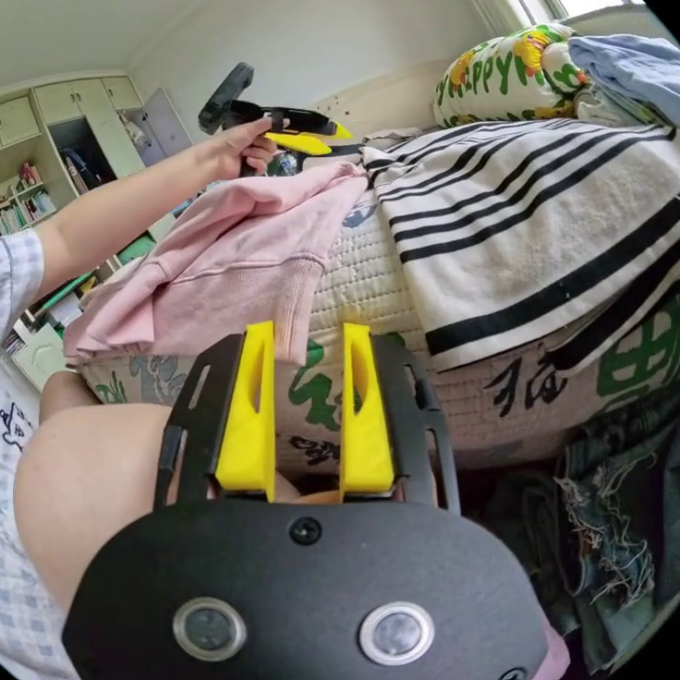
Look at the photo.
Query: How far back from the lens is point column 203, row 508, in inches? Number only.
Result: 1.8
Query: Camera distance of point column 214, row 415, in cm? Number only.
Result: 7.2
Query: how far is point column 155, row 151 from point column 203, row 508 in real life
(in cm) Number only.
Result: 365.7
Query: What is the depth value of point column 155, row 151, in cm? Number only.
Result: 203.0
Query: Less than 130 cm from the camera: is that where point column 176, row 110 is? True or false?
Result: false
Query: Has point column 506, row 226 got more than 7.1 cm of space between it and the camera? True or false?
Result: true
